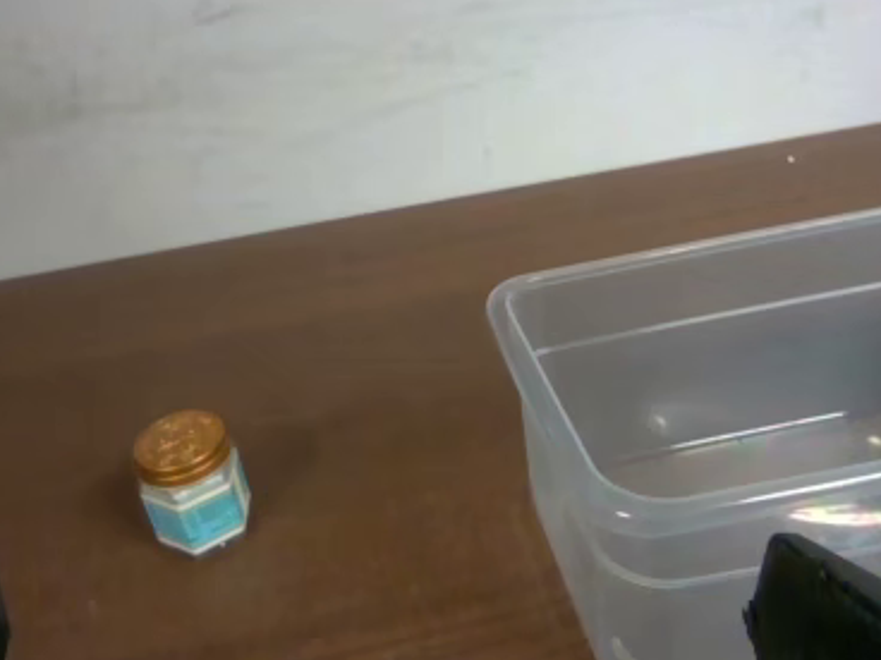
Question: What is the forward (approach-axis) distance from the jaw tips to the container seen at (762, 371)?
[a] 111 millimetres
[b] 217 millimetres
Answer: b

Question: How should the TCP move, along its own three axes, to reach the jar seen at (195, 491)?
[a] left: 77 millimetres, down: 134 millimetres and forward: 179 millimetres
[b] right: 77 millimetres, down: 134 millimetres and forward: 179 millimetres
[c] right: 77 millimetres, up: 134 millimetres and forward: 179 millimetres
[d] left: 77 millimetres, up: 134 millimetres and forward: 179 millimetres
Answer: a

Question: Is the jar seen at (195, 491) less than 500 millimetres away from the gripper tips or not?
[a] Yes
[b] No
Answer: a

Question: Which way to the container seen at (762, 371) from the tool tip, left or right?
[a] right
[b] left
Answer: a

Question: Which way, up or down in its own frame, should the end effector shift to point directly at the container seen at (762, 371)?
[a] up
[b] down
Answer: b

